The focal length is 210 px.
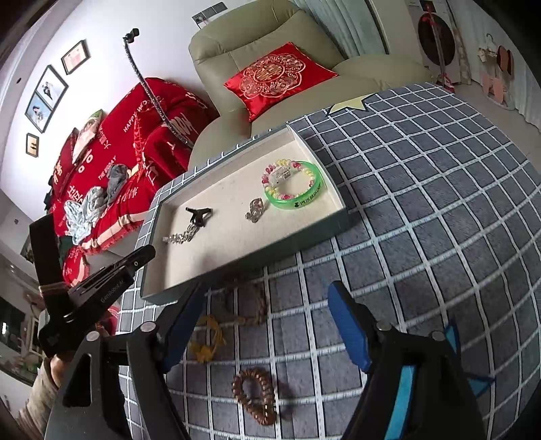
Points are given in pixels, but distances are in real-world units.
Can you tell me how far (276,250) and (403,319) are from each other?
0.135 meters

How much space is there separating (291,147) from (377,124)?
0.148 m

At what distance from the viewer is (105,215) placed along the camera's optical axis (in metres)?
1.115

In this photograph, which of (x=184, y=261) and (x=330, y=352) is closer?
(x=330, y=352)

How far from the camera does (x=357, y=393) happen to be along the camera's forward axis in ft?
0.375

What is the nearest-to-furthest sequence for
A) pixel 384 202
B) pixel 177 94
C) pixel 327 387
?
pixel 327 387, pixel 384 202, pixel 177 94

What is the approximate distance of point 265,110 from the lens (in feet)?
2.347

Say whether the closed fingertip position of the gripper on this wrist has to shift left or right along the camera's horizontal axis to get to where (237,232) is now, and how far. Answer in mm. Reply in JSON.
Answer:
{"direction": "left", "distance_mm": 36}

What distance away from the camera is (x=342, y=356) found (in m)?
0.139

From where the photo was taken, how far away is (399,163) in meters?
0.208

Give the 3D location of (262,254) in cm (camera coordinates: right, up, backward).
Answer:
(-0.3, -2.3, -20.3)

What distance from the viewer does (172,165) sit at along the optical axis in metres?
0.837

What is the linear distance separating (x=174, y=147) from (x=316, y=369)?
914 mm

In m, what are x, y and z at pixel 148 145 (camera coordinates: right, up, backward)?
(-0.512, 0.379, -0.761)

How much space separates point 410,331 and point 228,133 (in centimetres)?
74.2

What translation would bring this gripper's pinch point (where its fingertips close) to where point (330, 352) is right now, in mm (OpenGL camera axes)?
(54, -64, -17)

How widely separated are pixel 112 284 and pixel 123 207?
1115mm

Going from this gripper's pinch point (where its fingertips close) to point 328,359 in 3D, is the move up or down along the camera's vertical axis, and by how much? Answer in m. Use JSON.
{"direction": "down", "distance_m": 0.070}

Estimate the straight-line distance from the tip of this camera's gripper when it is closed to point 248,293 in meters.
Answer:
0.094

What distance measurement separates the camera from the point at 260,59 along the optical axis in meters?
0.756

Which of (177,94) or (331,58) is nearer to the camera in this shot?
(331,58)

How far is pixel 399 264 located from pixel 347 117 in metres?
0.273

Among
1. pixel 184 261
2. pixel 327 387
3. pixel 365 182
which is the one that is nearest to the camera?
pixel 327 387

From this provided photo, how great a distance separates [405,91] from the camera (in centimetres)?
27.6

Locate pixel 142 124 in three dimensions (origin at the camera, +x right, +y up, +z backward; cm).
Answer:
(-60.9, 53.3, -80.8)

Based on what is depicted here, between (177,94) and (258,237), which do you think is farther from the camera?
(177,94)

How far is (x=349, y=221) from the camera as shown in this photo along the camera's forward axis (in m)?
0.204
